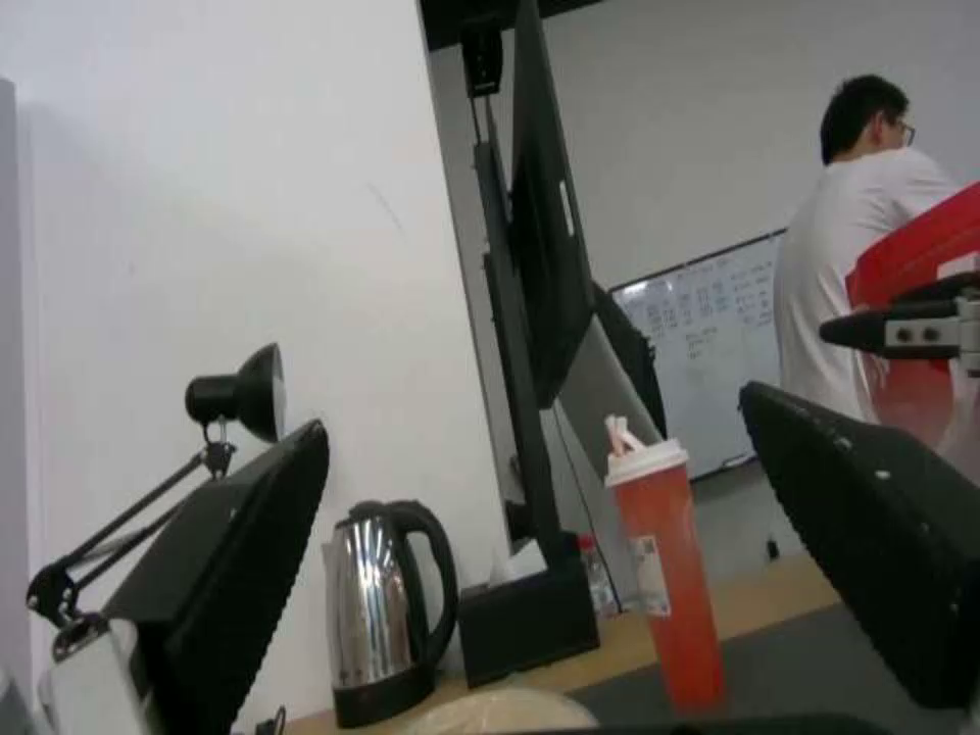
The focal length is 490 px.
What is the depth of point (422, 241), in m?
0.946
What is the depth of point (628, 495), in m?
0.510
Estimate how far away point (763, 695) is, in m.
0.450
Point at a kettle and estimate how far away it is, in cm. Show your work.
Location: (386, 654)
Endpoints: (328, 616), (456, 608)
Size in the image = sqrt((456 - 328)^2 + (616 - 608)^2) = 128 px
True size ≈ 19.8 cm
Distance = focal length * true size / size in the image = 490 * 19.8 / 128 = 75.8 cm
